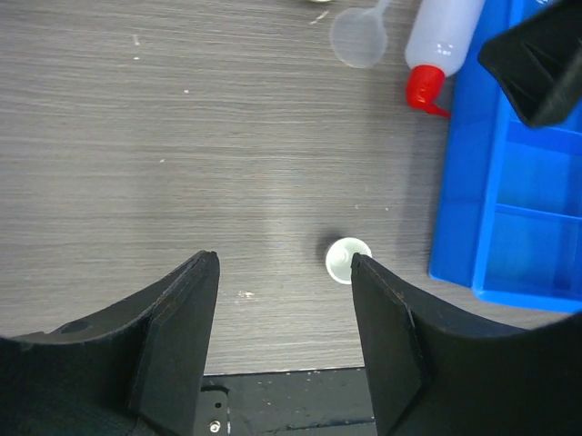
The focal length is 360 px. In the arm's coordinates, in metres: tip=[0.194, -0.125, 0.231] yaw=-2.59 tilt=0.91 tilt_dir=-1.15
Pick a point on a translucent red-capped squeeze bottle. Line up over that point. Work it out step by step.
Translucent red-capped squeeze bottle: at (443, 29)
Spot straight below the gripper: (249, 242)
Gap right in the picture: about 0.181 m
Gap up in the picture: about 0.207 m
Picture right, in the arm's axes = (cos(yaw), sin(yaw)) = (cos(-2.59), sin(-2.59)) = (-0.852, -0.524)
Picture up, in the arm's axes = (-sin(yaw), cos(yaw)) = (0.524, -0.852)
Move = gap right * picture right + gap up * picture up = 0.181 * (-0.852, -0.524) + 0.207 * (0.524, -0.852) = (-0.046, -0.271) m
Target = tip + move = (0.194, -0.125) + (-0.046, -0.271) = (0.148, -0.396) m
Distance to move = sqrt((-0.046)^2 + (-0.271)^2) = 0.275 m
Lined up already (within 0.02 m)? 0.275 >= 0.02, so no
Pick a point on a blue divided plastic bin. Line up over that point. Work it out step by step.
Blue divided plastic bin: at (507, 242)
Spot straight below the gripper: (249, 242)
Gap right in the picture: about 0.296 m
Gap up in the picture: about -0.004 m
Picture right, in the arm's axes = (cos(yaw), sin(yaw)) = (cos(-2.59), sin(-2.59)) = (-0.852, -0.524)
Picture up, in the arm's axes = (-sin(yaw), cos(yaw)) = (0.524, -0.852)
Move = gap right * picture right + gap up * picture up = 0.296 * (-0.852, -0.524) + (-0.004) * (0.524, -0.852) = (-0.254, -0.152) m
Target = tip + move = (0.194, -0.125) + (-0.254, -0.152) = (-0.060, -0.277) m
Distance to move = sqrt((-0.254)^2 + (-0.152)^2) = 0.296 m
Lined up already (within 0.02 m)? 0.296 >= 0.02, so no
